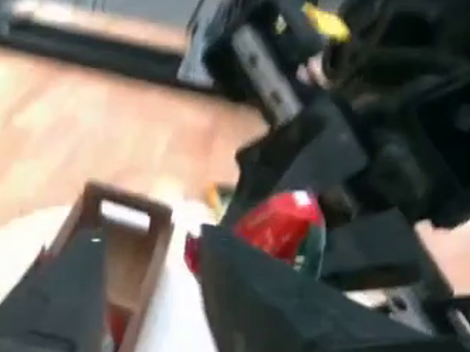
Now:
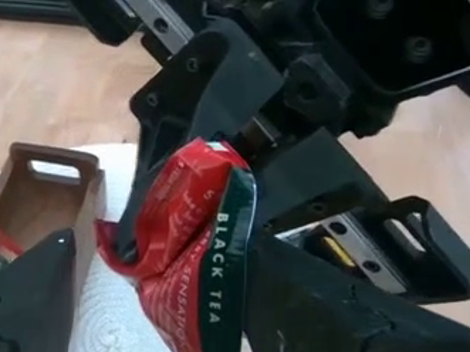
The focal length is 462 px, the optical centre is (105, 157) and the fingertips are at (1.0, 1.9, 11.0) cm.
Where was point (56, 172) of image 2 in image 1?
[125, 217]
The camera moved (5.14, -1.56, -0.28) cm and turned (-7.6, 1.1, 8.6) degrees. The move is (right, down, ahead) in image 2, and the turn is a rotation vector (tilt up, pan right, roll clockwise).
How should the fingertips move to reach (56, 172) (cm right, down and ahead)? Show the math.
Match in image 1: (125, 217)
Lens distortion: small
Corrected for the turn = (125, 217) rotated by (7.6, -1.1, -8.6) degrees = (120, 153)
Shift in x = 120 - 56 = 64 px
Pixels from centre = 120 - 105 = 15 px
Depth = (focal length * move right - pixels from centre * move ahead) / shift = (462 * 5.14 - 15 * (-0.28)) / 64 = (2374.68 - (-4.2)) / 64 = 2378.88 / 64 = 37.2 cm
Right of the camera = (x - centre x) * depth / focal length = (56 - 105) * 37.2 / 462 = -3.9 cm
Down from the camera = (y - centre y) * depth / focal length = (172 - 157) * 37.2 / 462 = 1.2 cm
Offset = (right, down, depth) - fingertips = (-3.9, 1.2, 37.2) - (1.0, 1.9, 11.0) = (-4.9, -0.7, 26.2) cm
Between the fingers? no
